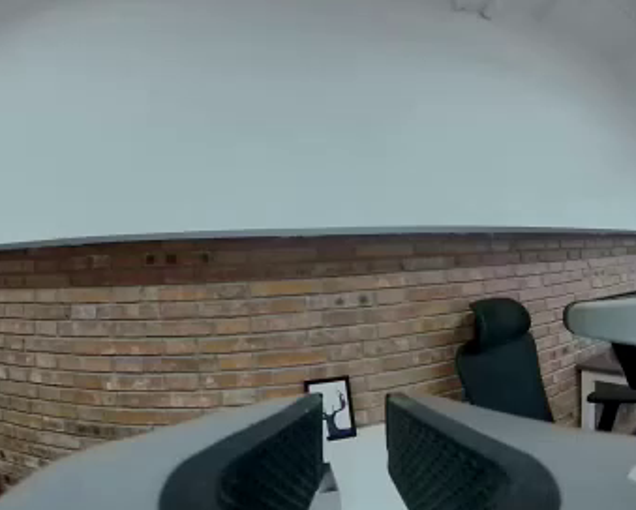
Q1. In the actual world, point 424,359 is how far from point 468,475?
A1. 1.018 m

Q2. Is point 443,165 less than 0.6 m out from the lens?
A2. no

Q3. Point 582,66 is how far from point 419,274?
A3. 2.293 m

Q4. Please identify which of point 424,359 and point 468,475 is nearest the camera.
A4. point 468,475

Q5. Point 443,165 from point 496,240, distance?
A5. 0.438 m

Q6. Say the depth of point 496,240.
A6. 1.098 m

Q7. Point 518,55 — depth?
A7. 1.234 m

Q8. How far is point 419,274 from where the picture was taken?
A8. 1.024 m

